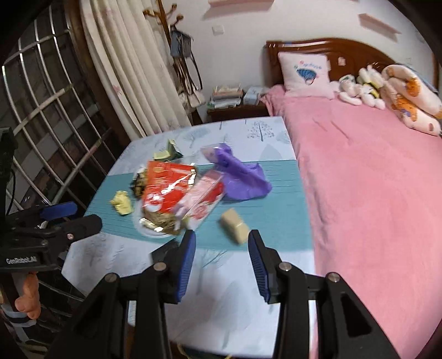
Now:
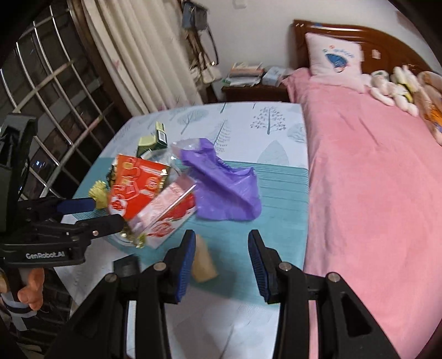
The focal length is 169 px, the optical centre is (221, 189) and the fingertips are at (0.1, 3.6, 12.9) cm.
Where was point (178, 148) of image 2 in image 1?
[209, 149]
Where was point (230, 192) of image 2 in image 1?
[248, 179]
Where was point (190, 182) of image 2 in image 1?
[218, 174]
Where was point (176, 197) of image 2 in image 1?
[209, 185]
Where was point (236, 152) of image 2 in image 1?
[241, 155]
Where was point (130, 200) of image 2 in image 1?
[166, 195]
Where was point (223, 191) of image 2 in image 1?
[243, 179]
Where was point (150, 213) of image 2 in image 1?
[190, 199]
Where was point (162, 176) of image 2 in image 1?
[192, 175]
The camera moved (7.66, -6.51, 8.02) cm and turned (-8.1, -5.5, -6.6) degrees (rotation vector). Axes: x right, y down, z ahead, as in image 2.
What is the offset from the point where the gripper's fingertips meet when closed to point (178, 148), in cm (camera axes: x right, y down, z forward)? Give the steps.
Same point in image 1: (209, 149)
Lens distortion: small
With the camera's turn undone = (209, 149) rotated by (8.1, 5.5, 6.6) degrees = (231, 123)
Parallax in x = 231 - 178 = 53 px
Pixels from centre = 231 - 221 = 10 px
Depth = (focal length × move right - pixels from centre × move ahead) / parallax = (169 × 7.66 - 10 × 8.02) / 53 = (1294.54 - 80.2) / 53 = 1214.34 / 53 = 22.9 cm
Right of the camera ≈ -6.2 cm
Down from the camera ≈ -5.8 cm
Offset = (right, down, depth) - fingertips = (-6.2, -5.8, 22.9) - (0.1, 3.6, 12.9) = (-6.3, -9.4, 10.0) cm
Between the fingers? no
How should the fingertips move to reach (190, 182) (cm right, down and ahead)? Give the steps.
Same point in image 1: (218, 174)
Lens distortion: small
With the camera's turn undone = (218, 174) rotated by (8.1, 5.5, 6.6) degrees = (238, 150)
Parallax in x = 238 - 190 = 48 px
Pixels from centre = 238 - 221 = 17 px
Depth = (focal length × move right - pixels from centre × move ahead) / parallax = (169 × 7.66 - 17 × 8.02) / 48 = (1294.54 - 136.34) / 48 = 1158.2 / 48 = 24.1 cm
Right of the camera = (x - centre x) × depth / focal length = (190 - 221) × 24.1 / 169 = -4.4 cm
Down from the camera = (y - centre y) × depth / focal length = (182 - 189) × 24.1 / 169 = -1.0 cm
Offset = (right, down, depth) - fingertips = (-4.4, -1.0, 24.1) - (0.1, 3.6, 12.9) = (-4.5, -4.6, 11.2) cm
Between the fingers? no
